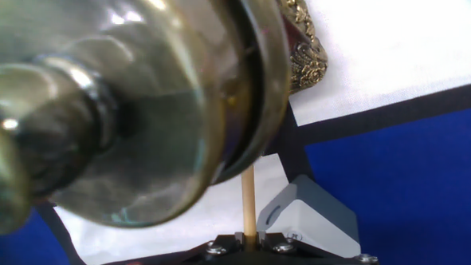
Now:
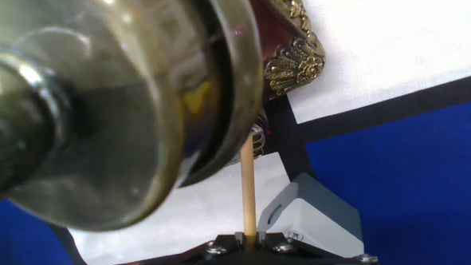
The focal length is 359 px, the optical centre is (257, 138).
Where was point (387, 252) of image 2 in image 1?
[383, 254]
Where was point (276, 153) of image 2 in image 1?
[276, 154]
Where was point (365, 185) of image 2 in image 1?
[362, 188]
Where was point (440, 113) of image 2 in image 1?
[438, 119]
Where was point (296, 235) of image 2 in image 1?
[295, 236]
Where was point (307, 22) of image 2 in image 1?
[311, 27]
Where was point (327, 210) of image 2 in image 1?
[325, 212]
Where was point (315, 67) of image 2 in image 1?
[318, 71]
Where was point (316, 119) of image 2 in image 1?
[317, 122]
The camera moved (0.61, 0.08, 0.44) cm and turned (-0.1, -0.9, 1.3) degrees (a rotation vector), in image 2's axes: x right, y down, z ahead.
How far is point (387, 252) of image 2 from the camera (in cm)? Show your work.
In image 1: (383, 254)
Lens distortion: small
With the camera's turn undone = (383, 254) rotated by (0.1, 0.9, -1.3) degrees = (392, 251)
Parallax in x = 392 - 387 = 5 px, too small to triangulate
Depth ≈ 37.0 cm
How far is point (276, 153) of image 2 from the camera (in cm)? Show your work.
In image 1: (276, 154)
Lens distortion: small
With the camera's turn undone = (276, 154) rotated by (0.1, 0.9, -1.3) degrees = (282, 153)
Parallax in x = 282 - 276 = 6 px, too small to triangulate
Depth ≈ 34.2 cm
